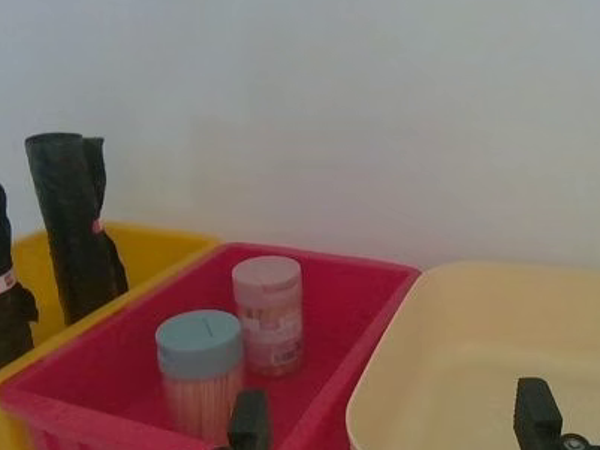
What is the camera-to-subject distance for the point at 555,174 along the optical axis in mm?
423

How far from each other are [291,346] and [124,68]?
1.031ft

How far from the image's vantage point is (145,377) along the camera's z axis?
1.384ft

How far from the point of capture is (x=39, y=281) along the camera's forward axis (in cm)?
54.3

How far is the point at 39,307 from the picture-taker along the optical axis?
0.536 meters

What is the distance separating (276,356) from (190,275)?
0.094m

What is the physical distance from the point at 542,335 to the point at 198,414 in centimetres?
26.0

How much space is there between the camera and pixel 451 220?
48.0cm

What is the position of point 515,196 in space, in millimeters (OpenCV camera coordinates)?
(168, -22, 446)

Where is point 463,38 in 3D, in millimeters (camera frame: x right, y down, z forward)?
(117, -134, 422)

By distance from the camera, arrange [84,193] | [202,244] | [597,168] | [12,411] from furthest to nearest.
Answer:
1. [202,244]
2. [84,193]
3. [597,168]
4. [12,411]

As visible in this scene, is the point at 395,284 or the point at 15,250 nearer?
the point at 395,284

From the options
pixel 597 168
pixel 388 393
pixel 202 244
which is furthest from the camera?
pixel 202 244

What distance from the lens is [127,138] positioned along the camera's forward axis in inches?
23.64

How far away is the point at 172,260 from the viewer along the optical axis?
1.762 feet

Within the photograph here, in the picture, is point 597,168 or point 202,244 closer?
point 597,168

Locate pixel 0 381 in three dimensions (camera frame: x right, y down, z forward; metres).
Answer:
(-0.162, 0.086, 0.333)

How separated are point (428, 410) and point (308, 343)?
12.1cm

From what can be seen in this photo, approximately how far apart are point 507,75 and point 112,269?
0.343 m

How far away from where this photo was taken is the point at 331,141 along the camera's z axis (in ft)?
1.664

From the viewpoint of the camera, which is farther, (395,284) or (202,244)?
(202,244)

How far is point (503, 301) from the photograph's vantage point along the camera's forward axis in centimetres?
43.2

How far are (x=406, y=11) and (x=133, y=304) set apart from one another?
0.286 meters
